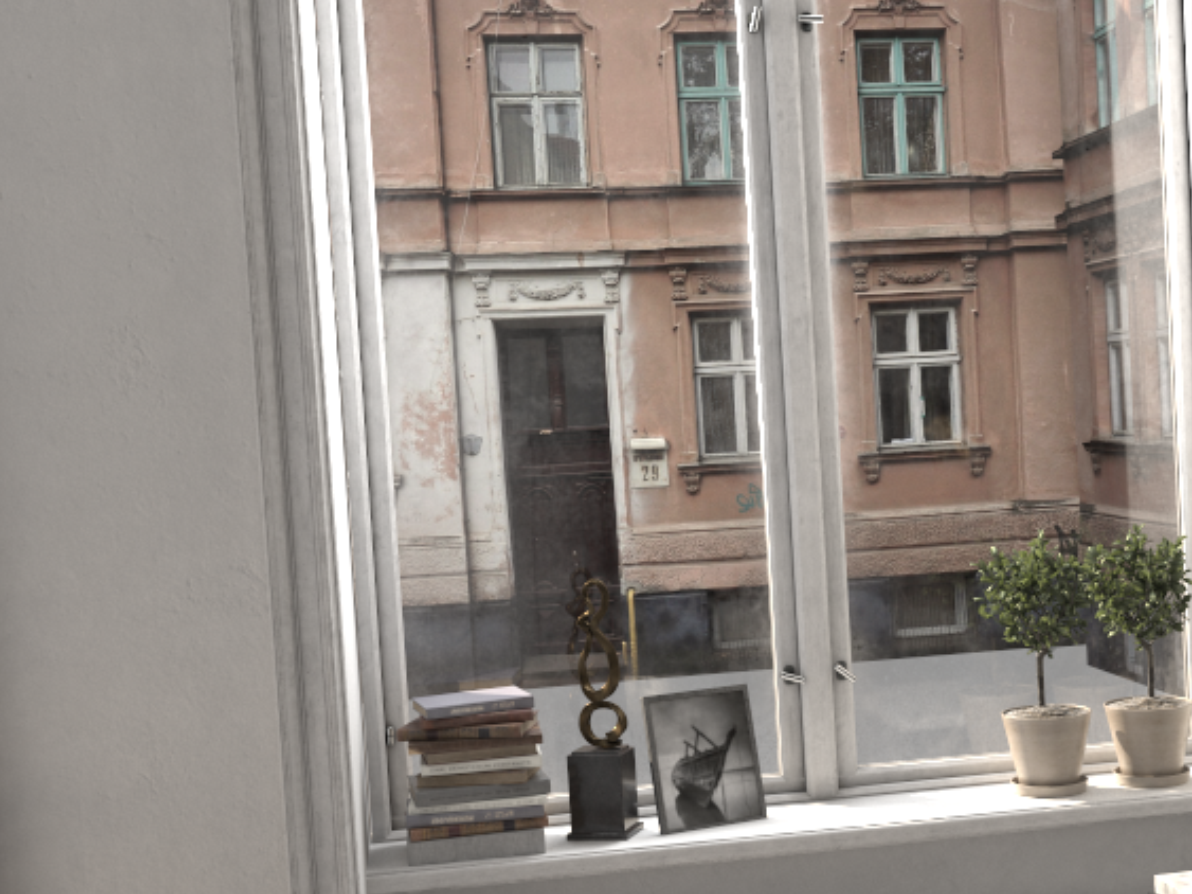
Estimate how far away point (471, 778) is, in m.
3.513
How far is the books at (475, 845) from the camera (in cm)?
351.7
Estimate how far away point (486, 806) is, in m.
3.522
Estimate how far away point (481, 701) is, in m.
3.514
